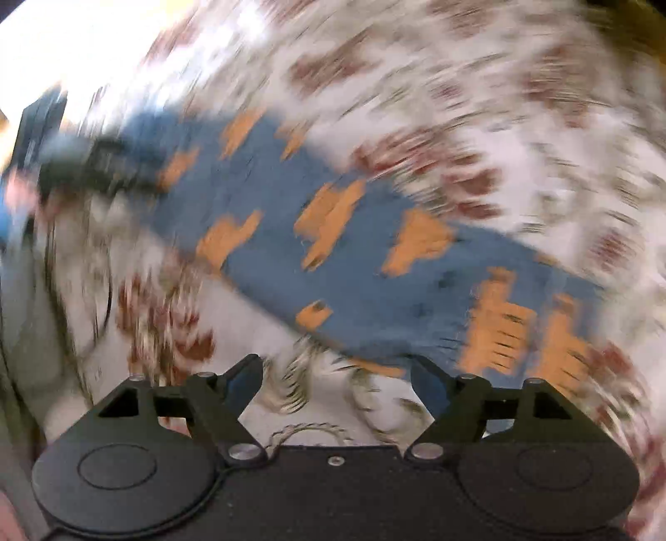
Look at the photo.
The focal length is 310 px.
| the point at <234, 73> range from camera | 0.434 metres. |
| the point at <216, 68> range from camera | 0.445 metres. |
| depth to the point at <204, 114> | 0.388 metres. |
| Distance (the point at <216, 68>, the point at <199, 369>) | 0.534 metres. |
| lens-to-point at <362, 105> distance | 0.347 metres. |
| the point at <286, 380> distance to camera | 0.226 metres. |
